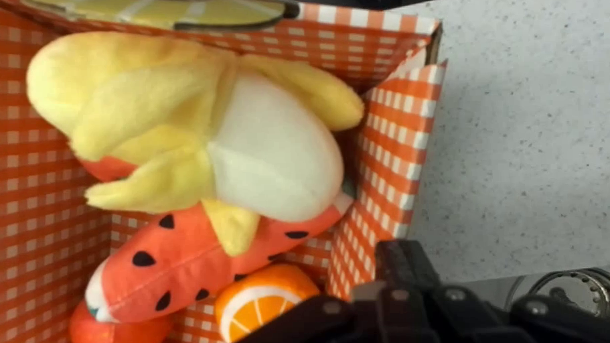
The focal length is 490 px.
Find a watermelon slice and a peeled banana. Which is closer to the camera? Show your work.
Watermelon slice: at (176, 262), depth ≈ 23.0 cm
Peeled banana: at (277, 150), depth ≈ 18.2 cm
Compare the depths: 18.2 < 23.0
Closer to the camera: peeled banana
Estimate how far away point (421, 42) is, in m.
0.165
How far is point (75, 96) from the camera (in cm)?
18.0
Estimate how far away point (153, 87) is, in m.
0.158
